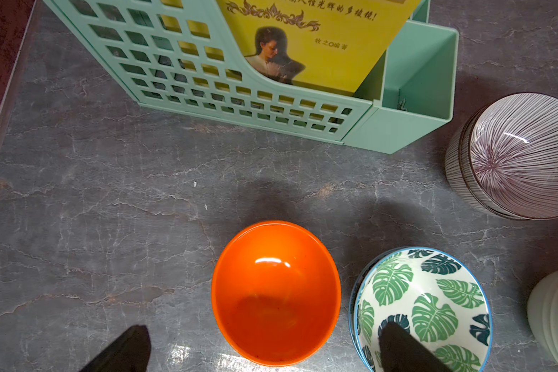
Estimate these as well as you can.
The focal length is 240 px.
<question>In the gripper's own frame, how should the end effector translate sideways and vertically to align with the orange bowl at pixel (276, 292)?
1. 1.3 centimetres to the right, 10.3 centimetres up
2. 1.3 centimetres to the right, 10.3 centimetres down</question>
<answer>2. 1.3 centimetres to the right, 10.3 centimetres down</answer>
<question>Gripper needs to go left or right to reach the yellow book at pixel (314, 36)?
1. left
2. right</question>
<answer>2. right</answer>
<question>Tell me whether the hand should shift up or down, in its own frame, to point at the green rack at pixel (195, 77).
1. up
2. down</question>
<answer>1. up</answer>
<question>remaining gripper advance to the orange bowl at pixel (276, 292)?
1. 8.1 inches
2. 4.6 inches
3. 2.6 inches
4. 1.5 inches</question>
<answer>2. 4.6 inches</answer>
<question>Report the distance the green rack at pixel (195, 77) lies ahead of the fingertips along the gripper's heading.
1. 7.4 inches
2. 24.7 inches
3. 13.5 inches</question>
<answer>1. 7.4 inches</answer>
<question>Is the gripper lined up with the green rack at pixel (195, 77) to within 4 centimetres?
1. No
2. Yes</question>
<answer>1. No</answer>
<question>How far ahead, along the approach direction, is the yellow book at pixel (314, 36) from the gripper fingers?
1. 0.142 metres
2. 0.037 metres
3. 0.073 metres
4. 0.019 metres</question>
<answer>1. 0.142 metres</answer>
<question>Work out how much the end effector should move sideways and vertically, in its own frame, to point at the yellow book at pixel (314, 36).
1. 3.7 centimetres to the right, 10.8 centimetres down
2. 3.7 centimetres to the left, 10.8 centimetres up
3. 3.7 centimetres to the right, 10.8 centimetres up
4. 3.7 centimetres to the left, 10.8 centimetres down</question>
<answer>3. 3.7 centimetres to the right, 10.8 centimetres up</answer>
